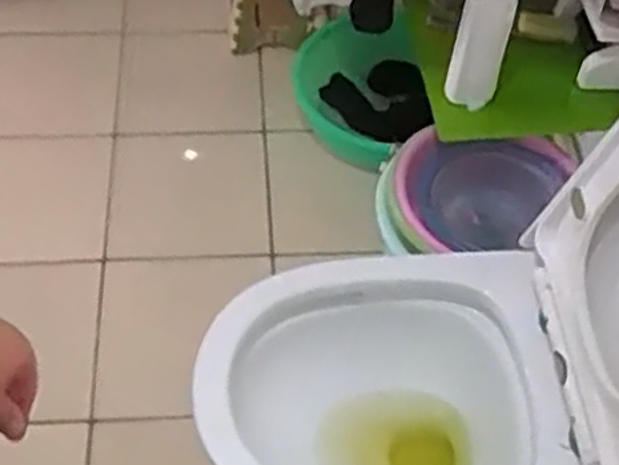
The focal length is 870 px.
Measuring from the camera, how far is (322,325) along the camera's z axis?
46.93 inches

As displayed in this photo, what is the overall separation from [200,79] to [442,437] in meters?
1.068

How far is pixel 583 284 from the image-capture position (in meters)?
1.031

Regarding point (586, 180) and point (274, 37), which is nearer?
point (586, 180)

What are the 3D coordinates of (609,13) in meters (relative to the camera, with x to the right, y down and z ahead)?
(0.440, -0.321, 1.264)

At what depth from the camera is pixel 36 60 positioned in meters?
1.986

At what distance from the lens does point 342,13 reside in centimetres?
187.4

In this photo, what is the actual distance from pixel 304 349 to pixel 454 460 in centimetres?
25.1

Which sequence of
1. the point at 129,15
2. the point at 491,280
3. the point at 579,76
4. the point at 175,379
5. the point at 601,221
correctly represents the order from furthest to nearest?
1. the point at 129,15
2. the point at 175,379
3. the point at 579,76
4. the point at 491,280
5. the point at 601,221

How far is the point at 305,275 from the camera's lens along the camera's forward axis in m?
1.122

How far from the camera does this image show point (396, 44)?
1.813 m

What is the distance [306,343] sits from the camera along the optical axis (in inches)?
47.21

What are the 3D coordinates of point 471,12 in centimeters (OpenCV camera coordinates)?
(22.3, -30.2, 117.9)

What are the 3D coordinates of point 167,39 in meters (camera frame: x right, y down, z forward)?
(-0.337, -0.456, 2.020)

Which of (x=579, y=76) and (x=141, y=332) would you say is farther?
(x=141, y=332)

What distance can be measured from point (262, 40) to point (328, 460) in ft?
3.559

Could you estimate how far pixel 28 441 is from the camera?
1366 mm

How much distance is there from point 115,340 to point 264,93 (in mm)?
635

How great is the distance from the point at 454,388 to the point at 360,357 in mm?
131

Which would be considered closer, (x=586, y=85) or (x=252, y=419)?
(x=252, y=419)

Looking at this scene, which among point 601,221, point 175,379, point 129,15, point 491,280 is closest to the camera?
point 601,221

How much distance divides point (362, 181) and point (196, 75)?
1.594 feet

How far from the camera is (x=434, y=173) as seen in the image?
1415 mm
